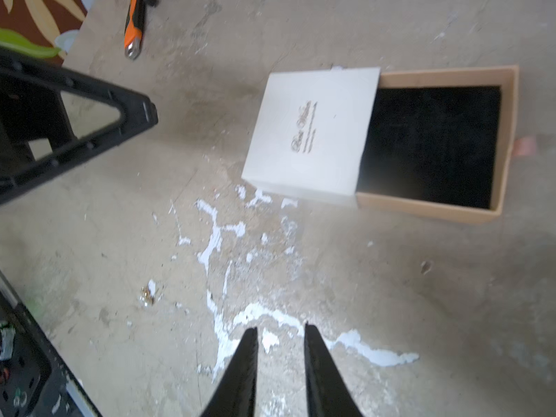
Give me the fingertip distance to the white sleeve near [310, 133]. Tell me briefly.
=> Close to 133 mm.
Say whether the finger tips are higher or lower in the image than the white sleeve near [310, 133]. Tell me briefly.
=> In the image, the finger tips appear lower than the white sleeve near [310, 133].
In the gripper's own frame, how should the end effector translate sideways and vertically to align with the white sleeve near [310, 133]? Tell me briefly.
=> Go 23 mm right and 56 mm up.
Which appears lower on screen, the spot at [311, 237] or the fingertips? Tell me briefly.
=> The fingertips are lower in the shot.
